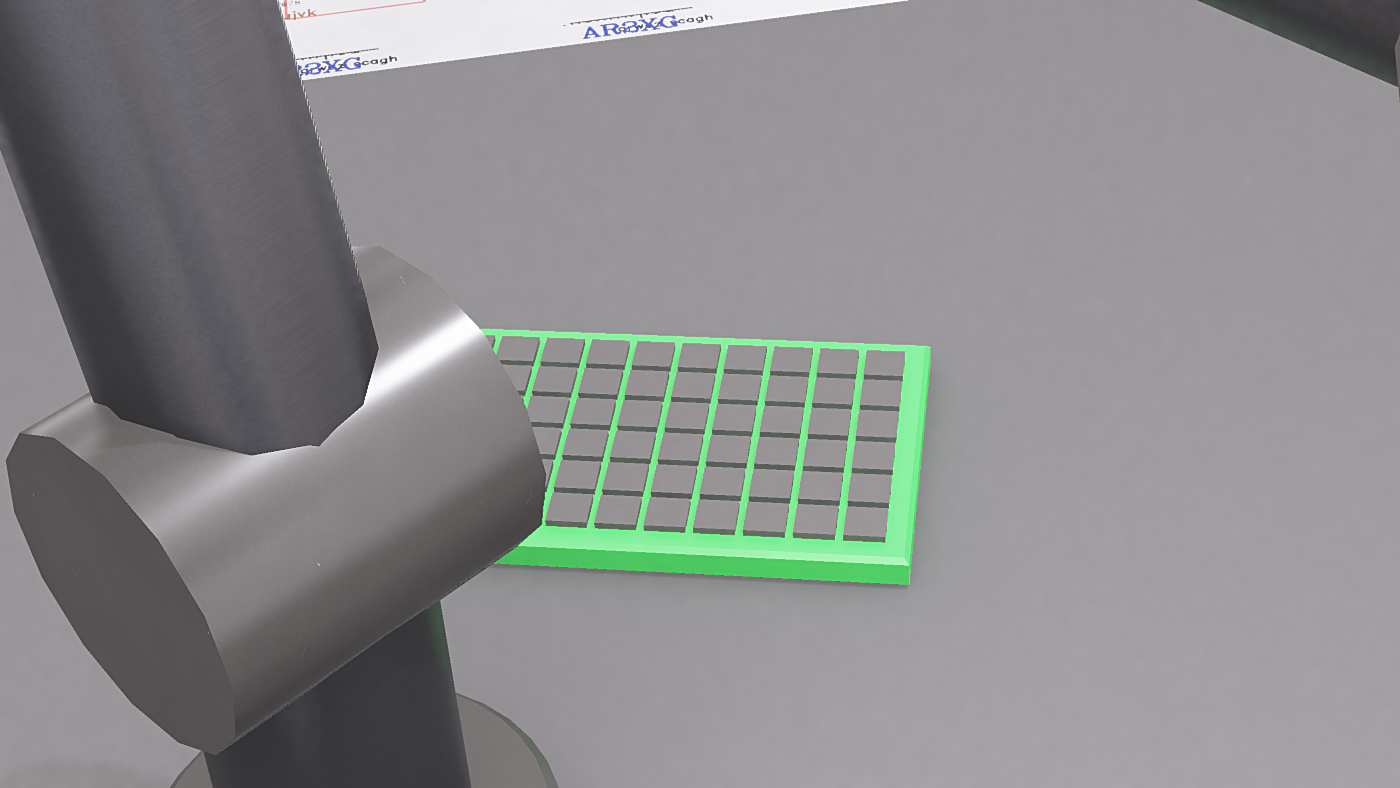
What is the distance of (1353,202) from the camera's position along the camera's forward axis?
1129mm

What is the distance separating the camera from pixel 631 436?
1.008 m

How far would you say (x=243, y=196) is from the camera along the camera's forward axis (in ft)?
2.149

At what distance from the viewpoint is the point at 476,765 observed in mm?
855

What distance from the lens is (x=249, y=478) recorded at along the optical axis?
0.684m

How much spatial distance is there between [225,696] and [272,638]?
0.068 feet

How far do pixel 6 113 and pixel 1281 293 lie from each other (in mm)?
609

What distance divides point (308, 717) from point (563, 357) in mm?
327

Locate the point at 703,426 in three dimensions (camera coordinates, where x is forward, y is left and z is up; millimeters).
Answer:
(1010, -1, -13)

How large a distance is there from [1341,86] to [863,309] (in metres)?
0.279

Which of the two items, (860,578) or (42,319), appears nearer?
(860,578)

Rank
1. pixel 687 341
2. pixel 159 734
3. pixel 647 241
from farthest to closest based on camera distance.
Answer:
pixel 647 241 > pixel 687 341 > pixel 159 734

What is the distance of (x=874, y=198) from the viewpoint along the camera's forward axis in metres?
1.152

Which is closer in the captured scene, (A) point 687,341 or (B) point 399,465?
(B) point 399,465

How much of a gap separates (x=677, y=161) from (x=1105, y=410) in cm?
25.8

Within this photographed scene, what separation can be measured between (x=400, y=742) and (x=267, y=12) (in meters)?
0.233

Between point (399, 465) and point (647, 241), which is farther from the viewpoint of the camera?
point (647, 241)

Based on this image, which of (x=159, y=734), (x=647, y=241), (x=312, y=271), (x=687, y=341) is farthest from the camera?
(x=647, y=241)

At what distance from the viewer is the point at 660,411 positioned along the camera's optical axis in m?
1.019

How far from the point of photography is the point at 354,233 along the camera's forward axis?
1153 millimetres

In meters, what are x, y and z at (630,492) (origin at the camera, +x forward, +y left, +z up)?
(0.984, 0.027, -0.038)

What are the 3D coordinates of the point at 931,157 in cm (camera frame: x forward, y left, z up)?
(117.4, -10.7, 10.9)

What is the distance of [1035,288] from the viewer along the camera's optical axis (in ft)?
3.590
